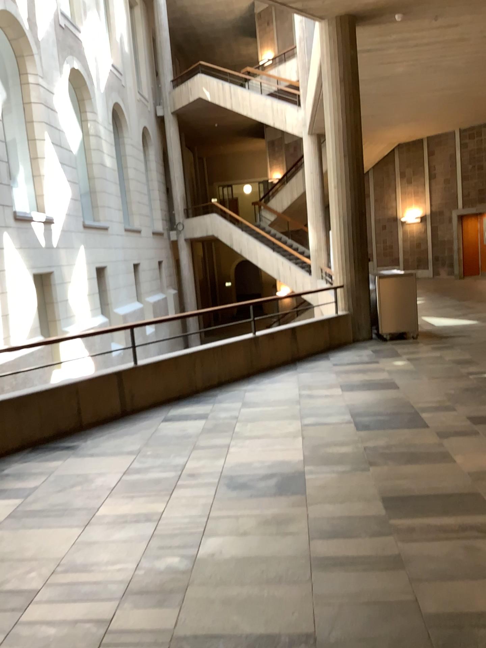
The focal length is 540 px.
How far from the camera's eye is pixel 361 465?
12.5 ft

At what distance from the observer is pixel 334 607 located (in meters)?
2.38

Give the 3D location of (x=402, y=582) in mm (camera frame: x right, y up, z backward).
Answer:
(744, -1230, -2516)

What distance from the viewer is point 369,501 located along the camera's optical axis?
130 inches

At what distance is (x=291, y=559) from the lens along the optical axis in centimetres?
277

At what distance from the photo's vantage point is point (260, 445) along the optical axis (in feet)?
14.4

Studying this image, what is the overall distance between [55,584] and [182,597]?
68 cm

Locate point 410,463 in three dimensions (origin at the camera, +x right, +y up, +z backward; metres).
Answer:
(1.18, -1.03, -3.81)

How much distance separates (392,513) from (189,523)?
3.87 ft

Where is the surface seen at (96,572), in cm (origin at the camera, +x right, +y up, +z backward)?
(-75, -132, -280)

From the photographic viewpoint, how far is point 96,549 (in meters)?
3.03

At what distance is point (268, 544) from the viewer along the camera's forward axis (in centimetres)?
292

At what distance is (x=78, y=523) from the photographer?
11.0ft

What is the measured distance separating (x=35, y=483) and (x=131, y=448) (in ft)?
2.77

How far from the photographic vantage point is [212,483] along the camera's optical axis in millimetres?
3740
